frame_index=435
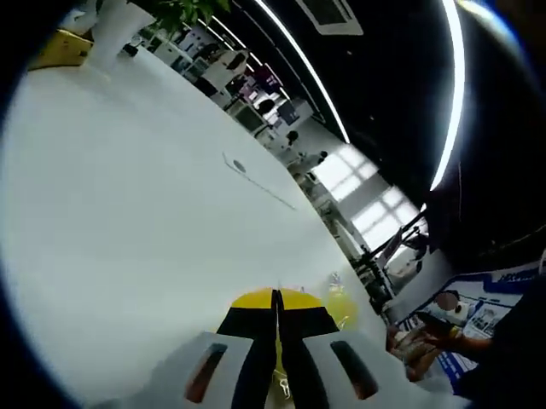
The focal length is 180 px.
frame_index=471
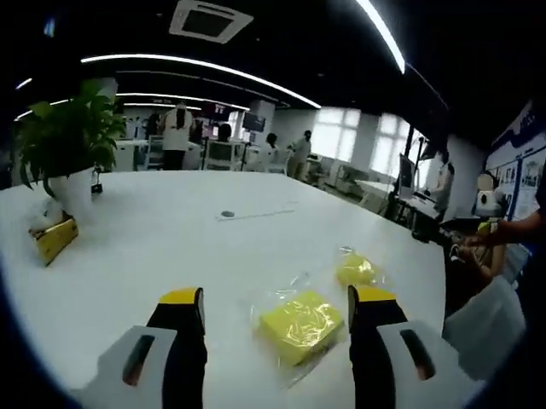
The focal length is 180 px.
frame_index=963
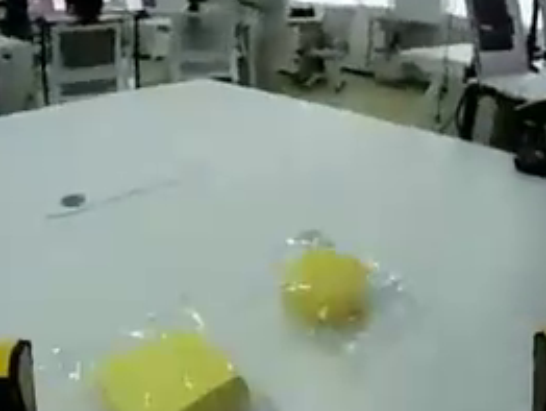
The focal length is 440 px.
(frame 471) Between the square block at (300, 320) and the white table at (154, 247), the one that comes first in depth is the square block.
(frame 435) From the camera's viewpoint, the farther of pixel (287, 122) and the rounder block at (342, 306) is pixel (287, 122).
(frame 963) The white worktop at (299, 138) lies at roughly 33.0 in from the camera.
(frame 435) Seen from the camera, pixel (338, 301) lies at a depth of 9.4 in.
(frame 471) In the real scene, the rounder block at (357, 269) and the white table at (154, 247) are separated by 15.1 in, point to point.
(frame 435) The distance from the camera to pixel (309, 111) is 233.9 in.
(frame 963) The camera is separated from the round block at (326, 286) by 14.8 in.
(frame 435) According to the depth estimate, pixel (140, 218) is 4.6 in from the camera.
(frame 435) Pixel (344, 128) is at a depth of 188.9 in.
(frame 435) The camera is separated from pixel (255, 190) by 15.6 in.
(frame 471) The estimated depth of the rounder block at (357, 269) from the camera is 11.3 in.
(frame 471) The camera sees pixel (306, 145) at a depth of 160.7 in.
